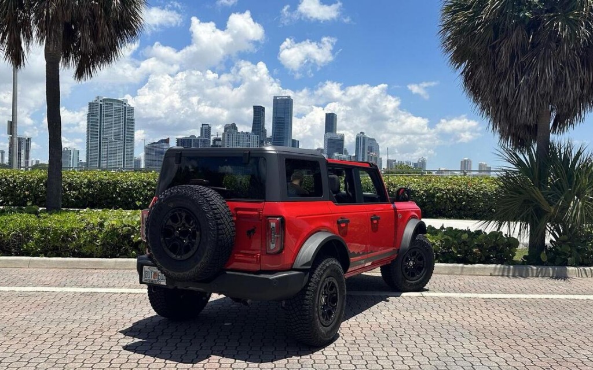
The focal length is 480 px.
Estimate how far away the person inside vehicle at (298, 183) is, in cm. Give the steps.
Edge pixels: (294, 170), (303, 196)
Real size ~ 28.3 cm
Size in pixels = sqrt((303 - 294)**2 + (196 - 170)**2) = 28 px
Depth = focal length * real size / size in pixels = 480 * 28.3 / 28 = 485.1 cm
